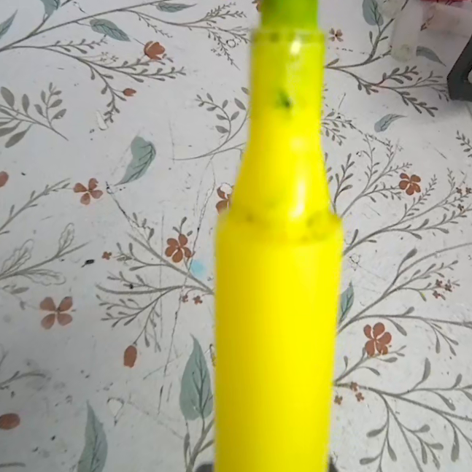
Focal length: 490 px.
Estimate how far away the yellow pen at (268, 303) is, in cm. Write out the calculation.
True span: about 1.4 cm
Opposite edges: (215, 300), (336, 308)
Apparent span = sqrt((336 - 215)^2 + (308 - 300)^2) = 121 px
Depth = focal length * true span / apparent span = 490 * 1.4 / 121 = 5.7 cm
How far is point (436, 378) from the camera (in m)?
0.238
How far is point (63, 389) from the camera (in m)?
0.199
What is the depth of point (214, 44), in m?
0.287
